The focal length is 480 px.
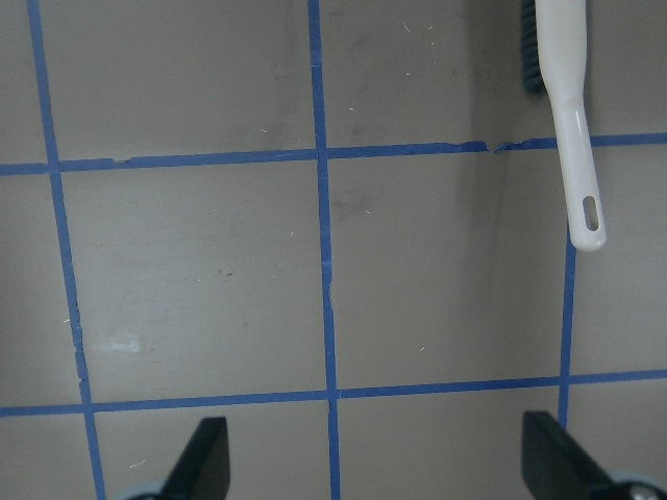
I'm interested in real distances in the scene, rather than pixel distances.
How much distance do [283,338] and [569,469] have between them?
37.7cm

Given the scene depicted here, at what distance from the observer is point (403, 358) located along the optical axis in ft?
1.590

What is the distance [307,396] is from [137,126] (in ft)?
0.999

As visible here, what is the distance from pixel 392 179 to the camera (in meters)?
0.450

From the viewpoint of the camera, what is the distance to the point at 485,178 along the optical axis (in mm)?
453

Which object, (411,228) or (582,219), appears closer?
(582,219)

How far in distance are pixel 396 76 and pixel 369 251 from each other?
161 mm

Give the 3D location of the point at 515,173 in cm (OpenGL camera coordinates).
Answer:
(16.9, 7.4, -45.3)

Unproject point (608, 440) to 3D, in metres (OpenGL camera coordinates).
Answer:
(0.290, -0.200, -0.510)

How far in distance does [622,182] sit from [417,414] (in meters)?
0.302

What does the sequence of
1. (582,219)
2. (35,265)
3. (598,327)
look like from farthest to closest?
(598,327), (35,265), (582,219)

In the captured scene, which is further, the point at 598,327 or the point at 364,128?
the point at 598,327

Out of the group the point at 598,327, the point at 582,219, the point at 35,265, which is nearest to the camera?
the point at 582,219

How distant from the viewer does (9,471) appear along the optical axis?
49.5 cm

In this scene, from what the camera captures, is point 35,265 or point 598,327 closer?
point 35,265

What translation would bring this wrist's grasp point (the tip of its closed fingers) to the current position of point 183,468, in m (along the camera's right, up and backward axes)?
(-0.048, 0.006, 0.045)

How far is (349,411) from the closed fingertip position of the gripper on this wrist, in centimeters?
35.0

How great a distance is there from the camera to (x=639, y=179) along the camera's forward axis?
45.8 cm

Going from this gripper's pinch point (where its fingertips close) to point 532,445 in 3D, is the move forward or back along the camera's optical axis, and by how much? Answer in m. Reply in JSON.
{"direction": "back", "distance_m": 0.022}

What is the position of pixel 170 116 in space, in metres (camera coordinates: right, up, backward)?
(-0.147, 0.122, -0.434)

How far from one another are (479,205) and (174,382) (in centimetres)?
34.5

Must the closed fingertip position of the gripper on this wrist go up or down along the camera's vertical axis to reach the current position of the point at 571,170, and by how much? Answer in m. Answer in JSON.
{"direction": "up", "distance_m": 0.122}

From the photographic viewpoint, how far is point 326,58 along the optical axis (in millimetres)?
429

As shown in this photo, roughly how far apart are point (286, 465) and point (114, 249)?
278 millimetres

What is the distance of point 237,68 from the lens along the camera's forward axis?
1.403 ft

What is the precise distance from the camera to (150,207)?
17.66 inches

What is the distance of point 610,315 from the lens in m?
0.483
